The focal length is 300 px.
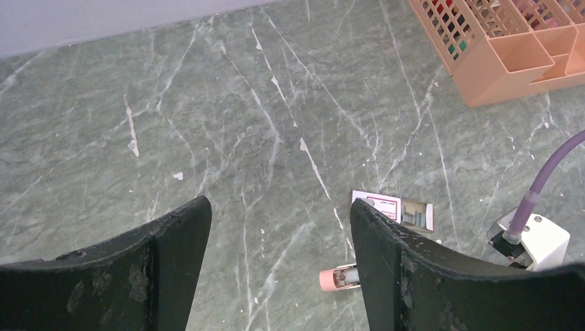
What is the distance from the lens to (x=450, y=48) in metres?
0.508

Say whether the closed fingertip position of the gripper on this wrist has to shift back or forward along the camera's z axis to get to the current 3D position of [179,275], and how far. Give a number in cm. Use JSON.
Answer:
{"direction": "back", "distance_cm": 4.1}

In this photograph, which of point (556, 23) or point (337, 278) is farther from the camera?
point (556, 23)

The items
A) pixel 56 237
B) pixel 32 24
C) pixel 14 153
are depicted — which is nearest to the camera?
pixel 56 237

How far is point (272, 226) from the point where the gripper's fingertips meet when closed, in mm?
248

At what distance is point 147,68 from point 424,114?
0.444m

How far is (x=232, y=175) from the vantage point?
410 millimetres

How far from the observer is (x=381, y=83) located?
493 mm

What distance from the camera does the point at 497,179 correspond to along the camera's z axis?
1.468 feet

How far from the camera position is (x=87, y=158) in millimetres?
399

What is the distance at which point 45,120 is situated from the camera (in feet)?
1.355

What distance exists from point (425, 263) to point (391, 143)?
0.405 metres

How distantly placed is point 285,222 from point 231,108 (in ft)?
0.619

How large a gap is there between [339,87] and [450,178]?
0.219m

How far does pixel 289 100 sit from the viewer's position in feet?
1.520

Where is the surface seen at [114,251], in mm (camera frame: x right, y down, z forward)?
(-47, 22, 78)

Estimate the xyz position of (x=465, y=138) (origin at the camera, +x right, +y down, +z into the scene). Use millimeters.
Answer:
(275, -46, 469)

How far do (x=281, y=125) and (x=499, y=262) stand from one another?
35.8 cm

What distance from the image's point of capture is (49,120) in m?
0.413

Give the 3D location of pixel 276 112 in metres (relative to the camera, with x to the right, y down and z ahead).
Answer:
(-0.023, -0.084, 0.453)

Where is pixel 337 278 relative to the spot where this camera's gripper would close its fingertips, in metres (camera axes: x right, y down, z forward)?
(0.054, 0.100, 0.164)

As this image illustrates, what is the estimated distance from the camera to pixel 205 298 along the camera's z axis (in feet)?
1.151

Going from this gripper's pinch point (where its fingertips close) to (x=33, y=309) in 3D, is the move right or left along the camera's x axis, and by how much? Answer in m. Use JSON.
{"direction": "left", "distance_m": 0.039}

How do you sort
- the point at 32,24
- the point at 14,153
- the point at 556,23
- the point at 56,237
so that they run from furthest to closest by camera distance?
the point at 556,23 > the point at 32,24 > the point at 14,153 > the point at 56,237

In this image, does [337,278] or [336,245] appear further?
[336,245]

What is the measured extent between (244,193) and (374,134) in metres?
0.215
